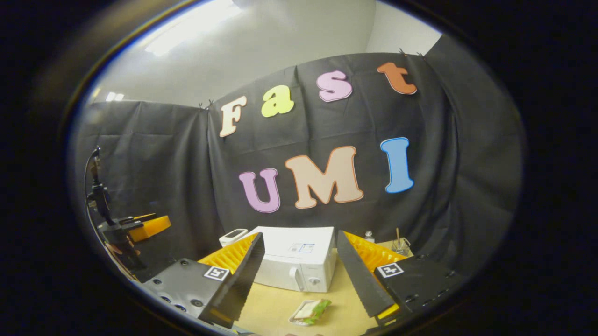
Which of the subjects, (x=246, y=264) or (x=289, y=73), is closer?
(x=246, y=264)

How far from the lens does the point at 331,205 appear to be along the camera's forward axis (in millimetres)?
748

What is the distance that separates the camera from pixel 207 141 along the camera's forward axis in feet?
3.339

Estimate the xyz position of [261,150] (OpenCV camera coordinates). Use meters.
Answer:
(-0.225, -0.144, 0.855)

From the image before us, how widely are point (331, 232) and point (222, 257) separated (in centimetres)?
57.8

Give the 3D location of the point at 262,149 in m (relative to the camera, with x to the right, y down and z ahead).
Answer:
(-0.222, -0.150, 0.853)

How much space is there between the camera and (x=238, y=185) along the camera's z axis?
94.0 centimetres

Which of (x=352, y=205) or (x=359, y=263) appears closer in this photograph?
(x=359, y=263)

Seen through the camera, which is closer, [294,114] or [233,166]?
[294,114]

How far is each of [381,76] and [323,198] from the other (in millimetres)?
857

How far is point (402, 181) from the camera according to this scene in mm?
625

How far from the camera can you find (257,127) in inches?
33.95

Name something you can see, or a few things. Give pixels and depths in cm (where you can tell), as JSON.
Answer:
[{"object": "microwave oven", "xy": [299, 263], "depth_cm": 39.1}, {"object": "tabletop", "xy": [275, 307]}, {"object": "food", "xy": [311, 311]}]

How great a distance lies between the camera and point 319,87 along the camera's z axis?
0.718m

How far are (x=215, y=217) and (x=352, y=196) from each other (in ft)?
3.141

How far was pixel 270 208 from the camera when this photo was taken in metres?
0.867

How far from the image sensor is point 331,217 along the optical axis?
0.753 m

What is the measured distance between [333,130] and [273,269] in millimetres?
749
